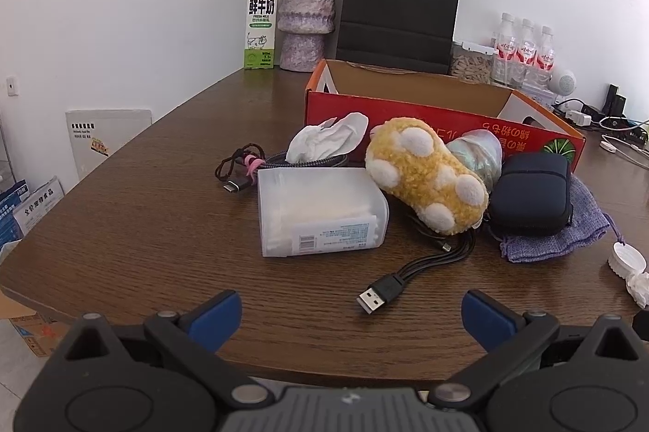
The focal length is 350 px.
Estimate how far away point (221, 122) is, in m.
0.433
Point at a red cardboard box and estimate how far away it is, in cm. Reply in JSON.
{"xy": [446, 99], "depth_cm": 54.1}
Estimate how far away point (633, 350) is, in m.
0.063
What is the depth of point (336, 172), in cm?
24.7
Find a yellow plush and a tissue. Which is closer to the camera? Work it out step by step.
Yellow plush: pixel (410, 162), depth ≈ 23.5 cm
Tissue: pixel (330, 139), depth ≈ 28.7 cm
Depths: 23.5 < 28.7
Answer: yellow plush
